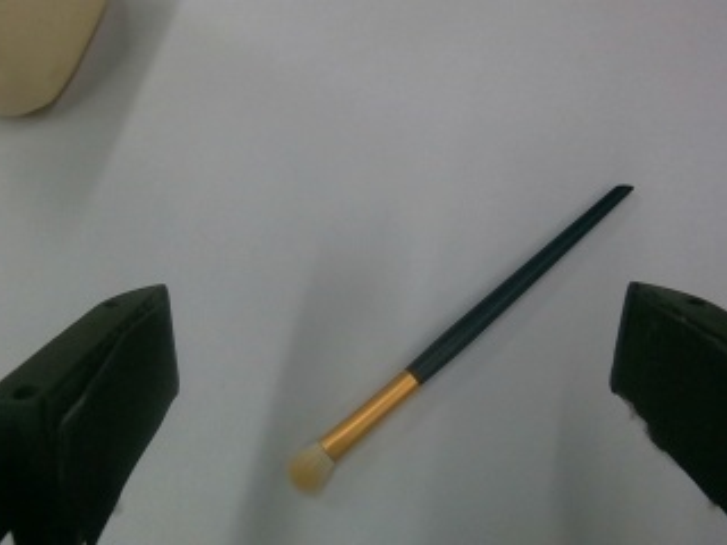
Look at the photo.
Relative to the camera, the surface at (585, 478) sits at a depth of 15.9 cm.
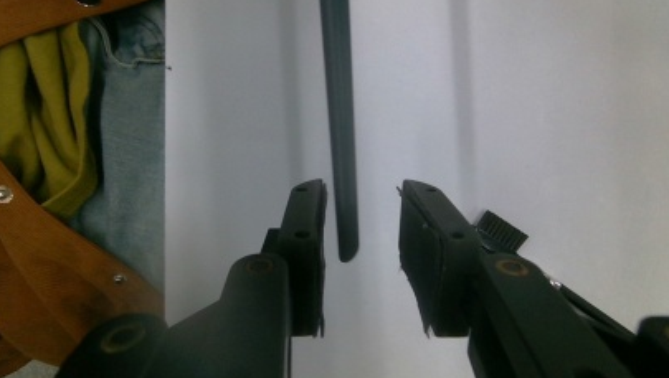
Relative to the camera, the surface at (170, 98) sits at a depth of 18.1 cm.
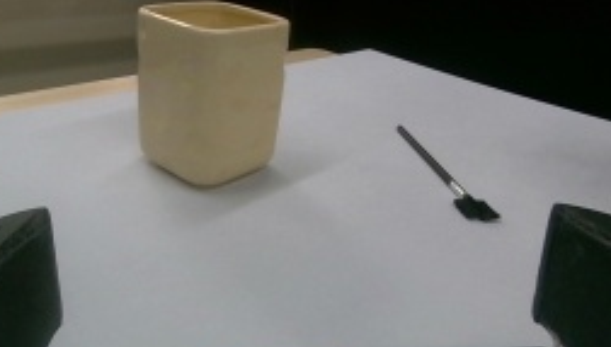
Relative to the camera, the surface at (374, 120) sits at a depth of 53.3 cm.
